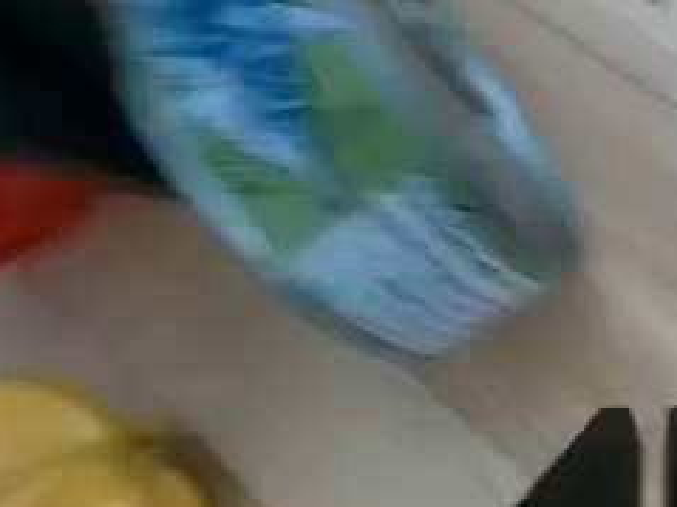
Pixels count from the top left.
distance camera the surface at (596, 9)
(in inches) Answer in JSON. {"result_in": 7.4}
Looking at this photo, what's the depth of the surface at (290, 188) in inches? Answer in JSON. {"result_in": 5.0}
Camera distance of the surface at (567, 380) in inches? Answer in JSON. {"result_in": 7.0}
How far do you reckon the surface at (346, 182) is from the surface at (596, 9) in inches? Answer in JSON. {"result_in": 3.7}
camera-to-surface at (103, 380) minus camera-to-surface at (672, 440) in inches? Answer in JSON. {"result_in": 5.7}
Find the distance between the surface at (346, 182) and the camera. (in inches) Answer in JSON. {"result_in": 4.9}
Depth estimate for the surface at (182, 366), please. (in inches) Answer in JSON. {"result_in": 8.8}
